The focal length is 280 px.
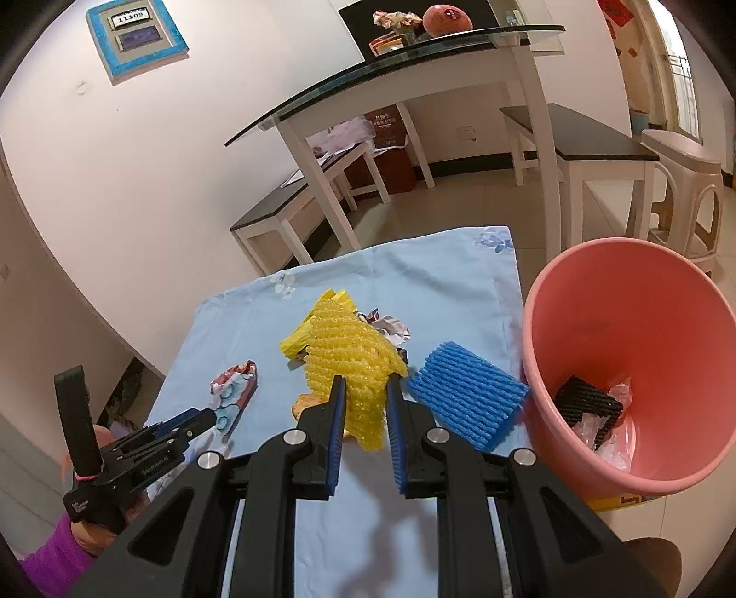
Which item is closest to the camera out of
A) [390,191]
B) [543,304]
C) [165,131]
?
[543,304]

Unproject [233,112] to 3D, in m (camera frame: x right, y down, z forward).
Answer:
(-0.631, -0.951, 0.989)

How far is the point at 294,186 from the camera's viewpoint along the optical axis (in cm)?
111.4

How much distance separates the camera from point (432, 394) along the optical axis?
0.19m

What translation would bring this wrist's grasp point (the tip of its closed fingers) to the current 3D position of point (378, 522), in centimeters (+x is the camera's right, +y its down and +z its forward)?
(0.7, 10.5, 2.4)

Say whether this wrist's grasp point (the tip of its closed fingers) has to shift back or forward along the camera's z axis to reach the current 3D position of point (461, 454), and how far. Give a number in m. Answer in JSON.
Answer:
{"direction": "back", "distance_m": 0.061}

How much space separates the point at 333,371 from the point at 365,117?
5.654 ft

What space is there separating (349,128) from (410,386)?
5.000ft

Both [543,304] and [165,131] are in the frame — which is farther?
[165,131]

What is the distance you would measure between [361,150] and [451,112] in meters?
0.61

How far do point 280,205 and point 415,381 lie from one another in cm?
93.5

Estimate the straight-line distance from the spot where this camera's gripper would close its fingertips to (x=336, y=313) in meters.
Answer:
0.04

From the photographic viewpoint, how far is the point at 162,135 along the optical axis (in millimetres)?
721

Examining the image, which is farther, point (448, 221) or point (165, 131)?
point (448, 221)

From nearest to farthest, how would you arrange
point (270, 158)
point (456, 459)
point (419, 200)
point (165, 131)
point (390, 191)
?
point (456, 459)
point (165, 131)
point (270, 158)
point (419, 200)
point (390, 191)

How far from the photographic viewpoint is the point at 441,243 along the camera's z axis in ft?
1.02

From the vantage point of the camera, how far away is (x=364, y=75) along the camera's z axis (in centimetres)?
44.0

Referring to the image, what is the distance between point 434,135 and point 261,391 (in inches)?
69.23

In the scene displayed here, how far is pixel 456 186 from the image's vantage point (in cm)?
149.8

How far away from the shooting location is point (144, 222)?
0.75m

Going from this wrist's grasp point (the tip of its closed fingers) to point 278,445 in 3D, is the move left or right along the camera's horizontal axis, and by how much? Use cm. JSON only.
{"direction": "left", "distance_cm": 2.7}

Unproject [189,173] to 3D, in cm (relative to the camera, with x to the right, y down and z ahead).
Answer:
(-70.8, -55.8, 87.4)

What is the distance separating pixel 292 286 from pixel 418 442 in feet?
1.15

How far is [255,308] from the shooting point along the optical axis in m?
0.41

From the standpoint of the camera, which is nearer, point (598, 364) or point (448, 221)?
point (598, 364)

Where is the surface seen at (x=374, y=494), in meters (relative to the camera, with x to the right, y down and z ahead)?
(0.006, 0.128, 0.169)

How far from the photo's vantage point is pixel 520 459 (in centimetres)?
6.2
